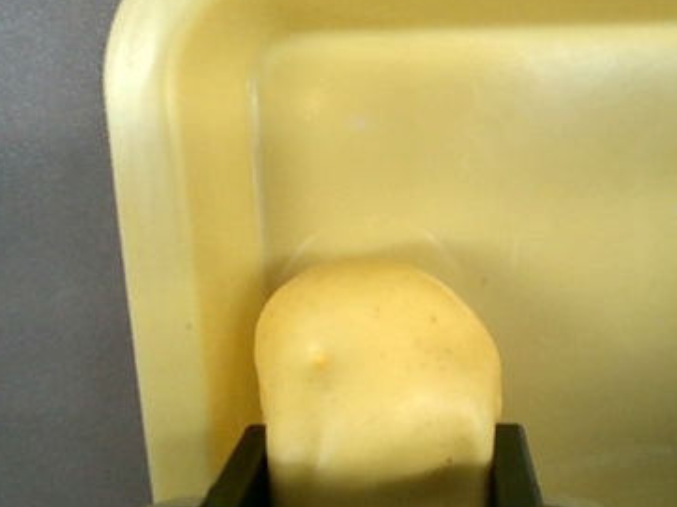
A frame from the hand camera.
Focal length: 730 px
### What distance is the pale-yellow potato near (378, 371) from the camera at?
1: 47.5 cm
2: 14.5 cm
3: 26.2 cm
2

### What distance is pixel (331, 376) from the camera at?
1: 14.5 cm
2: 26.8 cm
1

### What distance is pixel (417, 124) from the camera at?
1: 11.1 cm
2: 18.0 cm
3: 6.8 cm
2

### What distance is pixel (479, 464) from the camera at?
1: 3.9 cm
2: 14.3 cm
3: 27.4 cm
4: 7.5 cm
2

